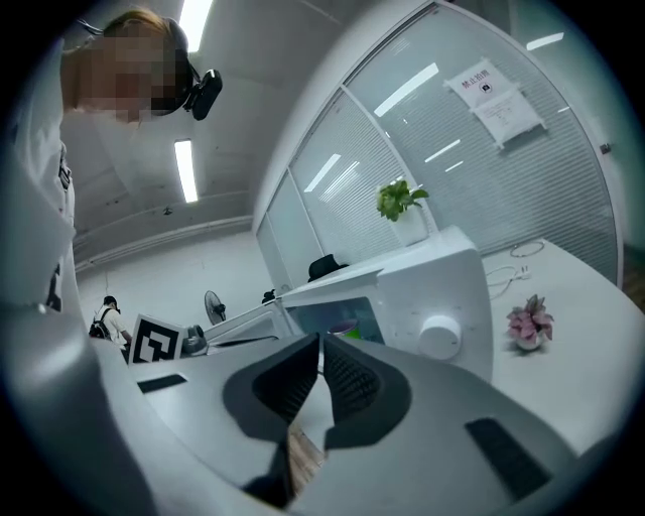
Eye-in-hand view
**Depth comparison between the cup at 345,330 and pixel 217,288: which is farther?**
My answer is pixel 217,288.

**How far off is pixel 199,228 from whoever took this picture? Round it.**
Looks like 2.7 m.

**What's the spatial distance between pixel 217,288 and pixel 220,267? Round it.**
~0.5 m

**How far is the cup at 345,330 to pixel 242,290? Round it.**
3.4 m or so.

